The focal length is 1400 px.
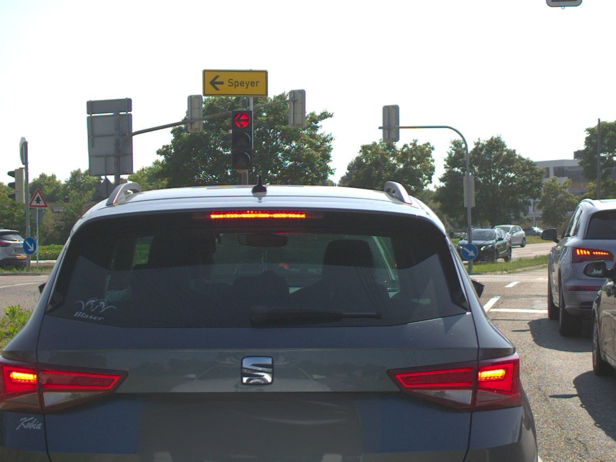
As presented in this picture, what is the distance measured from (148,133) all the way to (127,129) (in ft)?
2.88

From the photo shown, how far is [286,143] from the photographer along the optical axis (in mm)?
68025

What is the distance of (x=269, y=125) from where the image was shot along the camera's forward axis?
67726 mm

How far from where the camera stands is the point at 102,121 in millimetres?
52853

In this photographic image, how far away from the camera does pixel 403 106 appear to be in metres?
51.2

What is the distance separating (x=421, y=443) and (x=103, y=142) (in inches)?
1956

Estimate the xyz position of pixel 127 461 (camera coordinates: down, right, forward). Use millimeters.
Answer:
(653, -514, 3975)

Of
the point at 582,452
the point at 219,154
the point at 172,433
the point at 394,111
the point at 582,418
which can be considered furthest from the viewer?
the point at 219,154

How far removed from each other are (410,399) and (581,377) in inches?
358

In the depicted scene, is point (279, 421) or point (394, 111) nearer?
point (279, 421)

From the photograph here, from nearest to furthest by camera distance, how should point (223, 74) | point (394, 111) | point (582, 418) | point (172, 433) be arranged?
point (172, 433) < point (582, 418) < point (223, 74) < point (394, 111)

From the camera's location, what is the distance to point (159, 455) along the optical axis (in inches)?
158

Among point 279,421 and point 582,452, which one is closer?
point 279,421

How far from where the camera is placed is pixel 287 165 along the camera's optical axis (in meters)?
70.2

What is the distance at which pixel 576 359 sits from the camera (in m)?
14.3

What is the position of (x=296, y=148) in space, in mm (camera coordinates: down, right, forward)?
(-3995, -585, 68044)

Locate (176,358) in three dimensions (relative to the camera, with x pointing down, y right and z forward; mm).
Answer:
(366, -379, 4018)

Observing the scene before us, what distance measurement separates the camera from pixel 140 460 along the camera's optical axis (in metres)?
3.97

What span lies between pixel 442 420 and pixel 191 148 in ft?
212

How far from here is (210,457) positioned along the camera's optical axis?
13.2ft

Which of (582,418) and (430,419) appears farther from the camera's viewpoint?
(582,418)

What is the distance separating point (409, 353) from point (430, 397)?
0.14 metres

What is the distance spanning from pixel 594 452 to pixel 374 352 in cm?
513
